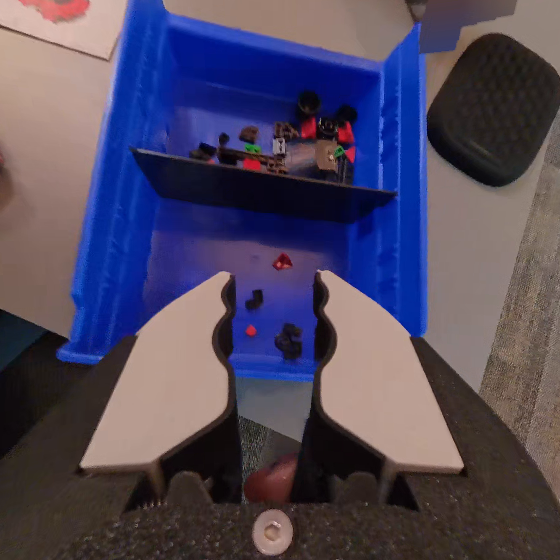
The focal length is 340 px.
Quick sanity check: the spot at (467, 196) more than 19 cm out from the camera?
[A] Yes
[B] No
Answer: [A] Yes
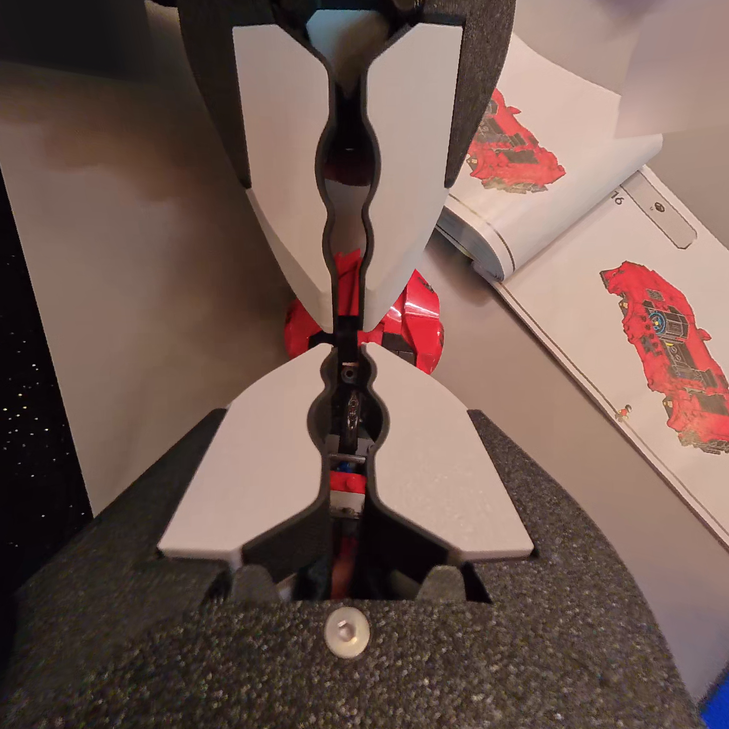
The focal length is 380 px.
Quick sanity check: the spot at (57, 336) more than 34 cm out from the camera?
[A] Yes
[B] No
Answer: [B] No
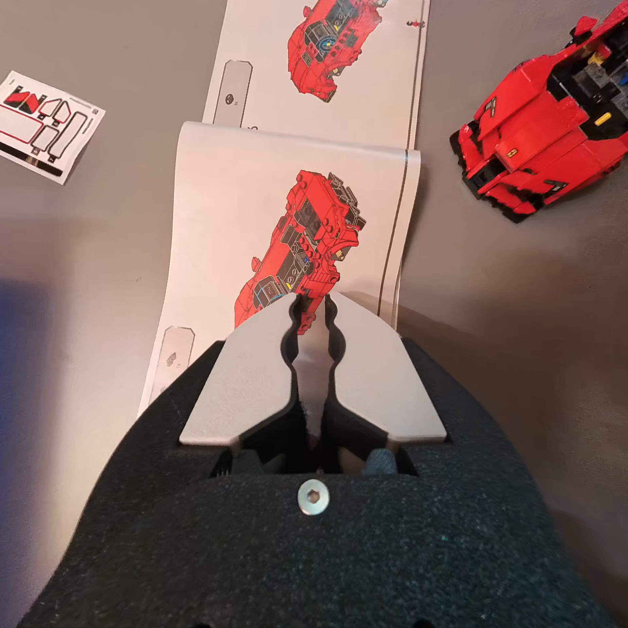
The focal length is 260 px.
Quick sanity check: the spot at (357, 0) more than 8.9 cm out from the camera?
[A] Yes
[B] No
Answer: [A] Yes
